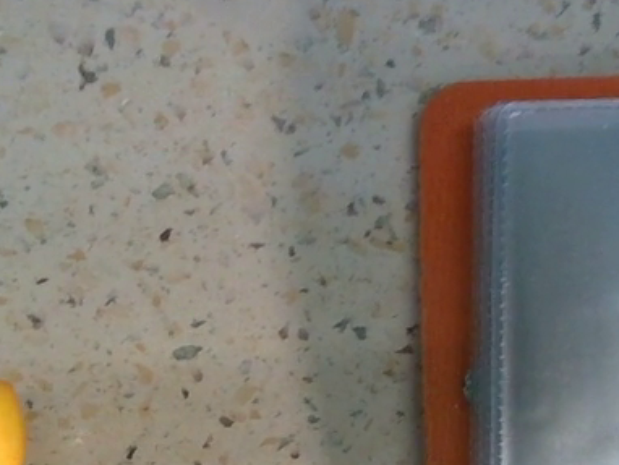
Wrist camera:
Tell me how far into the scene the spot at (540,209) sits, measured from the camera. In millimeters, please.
98 mm
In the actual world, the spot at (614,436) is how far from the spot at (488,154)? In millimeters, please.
53 mm
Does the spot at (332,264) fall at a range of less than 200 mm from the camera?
yes
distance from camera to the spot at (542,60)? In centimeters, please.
10.5 cm
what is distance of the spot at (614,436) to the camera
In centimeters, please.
10.7 cm
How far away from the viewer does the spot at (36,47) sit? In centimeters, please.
9.5 cm
